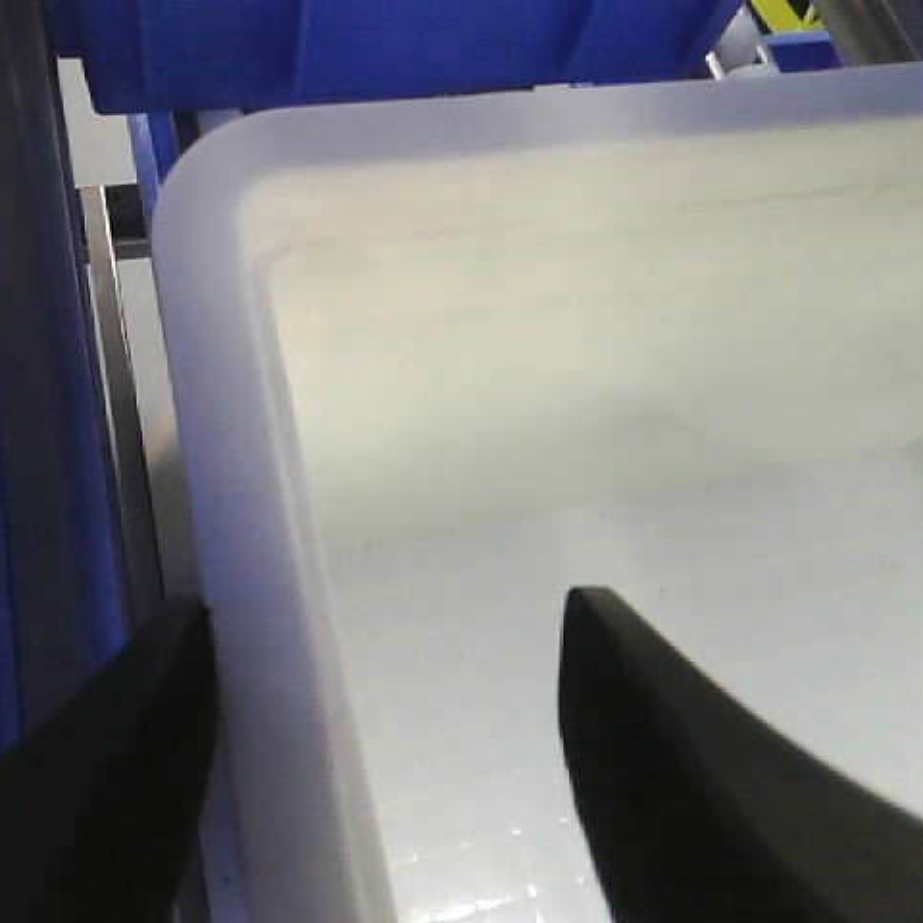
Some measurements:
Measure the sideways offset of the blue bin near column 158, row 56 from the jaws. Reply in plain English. The TCP must translate sideways to align with the blue bin near column 158, row 56, by 9.7cm left.
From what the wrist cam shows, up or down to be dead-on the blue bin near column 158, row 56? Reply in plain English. Per the wrist feed, pointing the jaws at the blue bin near column 158, row 56 needs a move up.
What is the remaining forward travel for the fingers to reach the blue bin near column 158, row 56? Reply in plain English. The forward distance from the fingertips along the tool axis to the blue bin near column 158, row 56 is 35.2cm.
